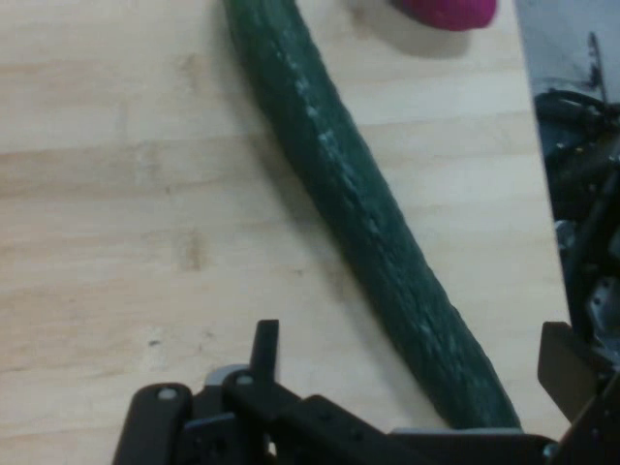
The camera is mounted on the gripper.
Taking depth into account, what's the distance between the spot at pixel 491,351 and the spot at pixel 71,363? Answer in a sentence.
The distance is about 21.2 cm.
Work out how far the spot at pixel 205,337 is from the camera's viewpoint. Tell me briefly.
Roughly 29.5 cm.
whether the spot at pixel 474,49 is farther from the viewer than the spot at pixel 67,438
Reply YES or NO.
YES
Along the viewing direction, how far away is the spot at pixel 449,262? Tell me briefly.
Somewhere near 31.3 cm.
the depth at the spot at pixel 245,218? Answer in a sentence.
It's about 30.5 cm away.
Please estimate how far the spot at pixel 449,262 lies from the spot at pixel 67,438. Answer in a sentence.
My estimate is 21.0 cm.
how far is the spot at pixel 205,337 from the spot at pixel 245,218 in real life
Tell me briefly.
Straight line: 6.4 cm.
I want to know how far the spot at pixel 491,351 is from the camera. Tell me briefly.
Close to 30.8 cm.
